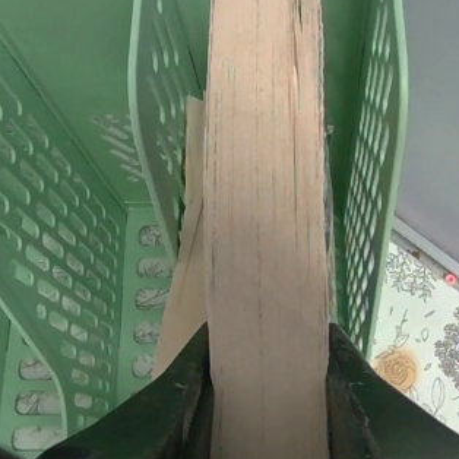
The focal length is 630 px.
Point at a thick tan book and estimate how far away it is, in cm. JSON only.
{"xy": [266, 253], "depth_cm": 12.1}
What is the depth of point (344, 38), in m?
0.271
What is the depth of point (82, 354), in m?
0.372
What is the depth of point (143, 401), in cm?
9.6
